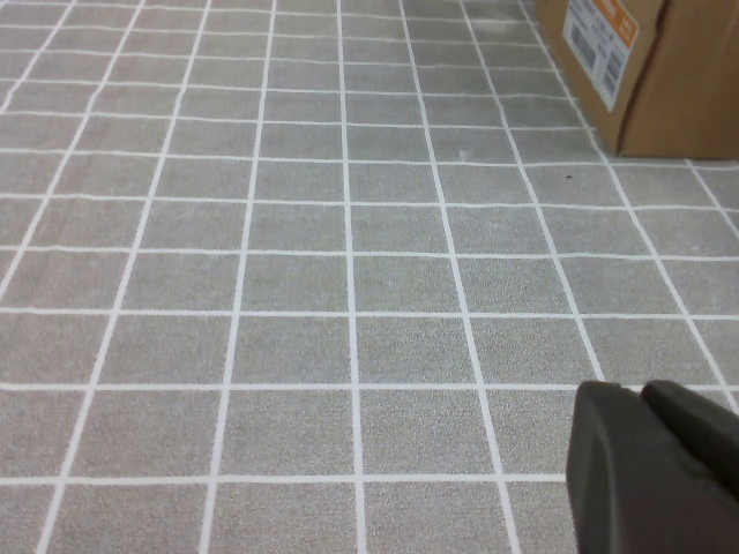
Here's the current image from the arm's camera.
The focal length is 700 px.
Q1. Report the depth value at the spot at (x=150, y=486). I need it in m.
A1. 0.233

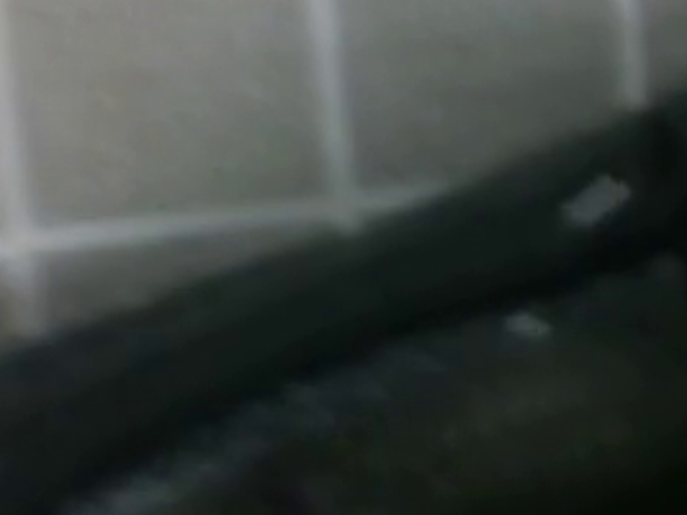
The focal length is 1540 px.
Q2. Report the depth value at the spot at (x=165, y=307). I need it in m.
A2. 0.186

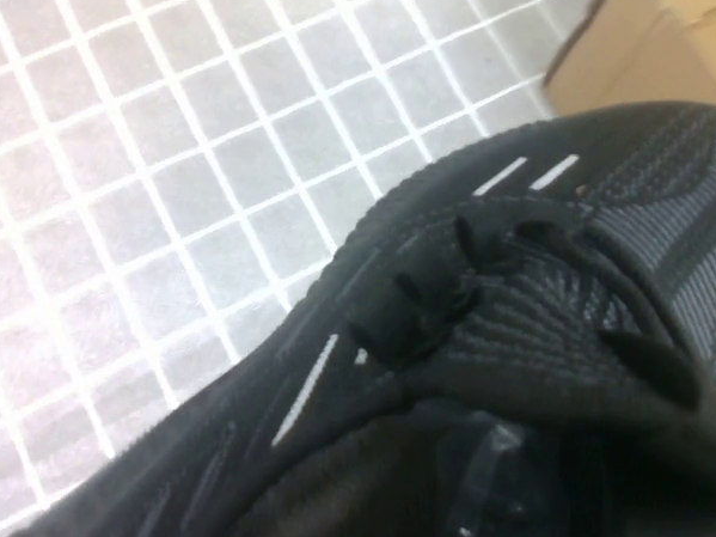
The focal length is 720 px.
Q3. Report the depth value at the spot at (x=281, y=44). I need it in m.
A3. 0.454

